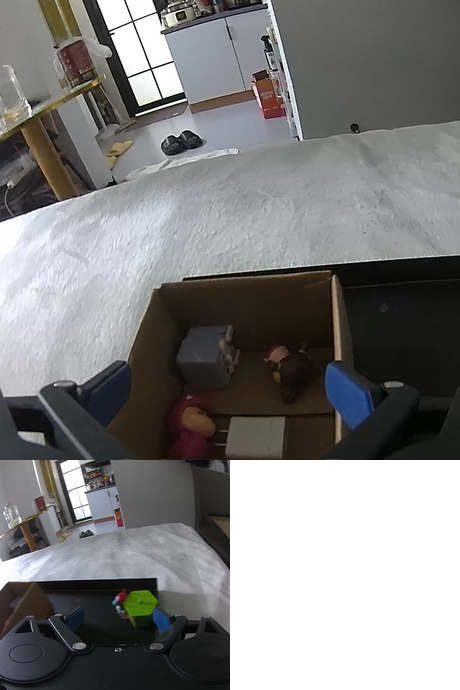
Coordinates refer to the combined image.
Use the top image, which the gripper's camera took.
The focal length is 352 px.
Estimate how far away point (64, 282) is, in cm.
53.9
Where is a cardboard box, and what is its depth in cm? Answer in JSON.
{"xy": [338, 340], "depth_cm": 20.2}
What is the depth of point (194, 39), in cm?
218.5
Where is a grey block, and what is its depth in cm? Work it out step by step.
Pixel: (202, 355)
Endpoints: (207, 326), (207, 389)
Apparent size = 389 - 326 = 63 px
Physical size ≈ 5.7 cm
Distance from the camera = focal length · physical size / apparent size = 352 · 5.7 / 63 = 31.8 cm
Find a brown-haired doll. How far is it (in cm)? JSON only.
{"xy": [291, 367], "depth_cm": 27.7}
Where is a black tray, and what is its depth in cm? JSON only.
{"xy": [423, 344], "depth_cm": 29.0}
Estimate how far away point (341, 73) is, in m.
1.310
